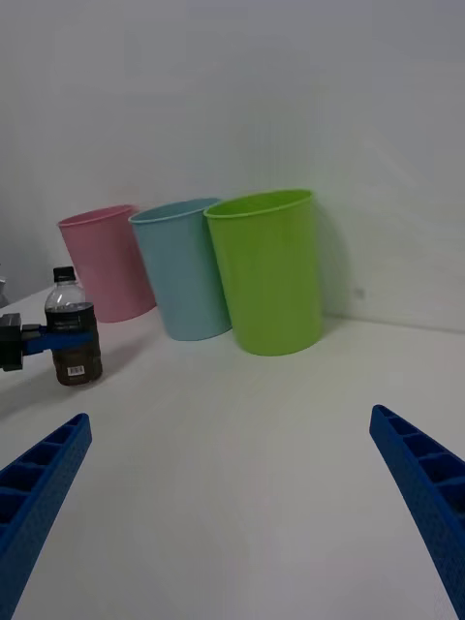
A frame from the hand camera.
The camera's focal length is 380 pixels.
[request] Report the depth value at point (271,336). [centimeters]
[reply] Estimated at 54.5 centimeters.
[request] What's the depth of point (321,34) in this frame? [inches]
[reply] Around 18.0 inches.
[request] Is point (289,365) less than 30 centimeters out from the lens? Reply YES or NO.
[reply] NO
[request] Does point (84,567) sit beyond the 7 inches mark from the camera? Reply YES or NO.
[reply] YES
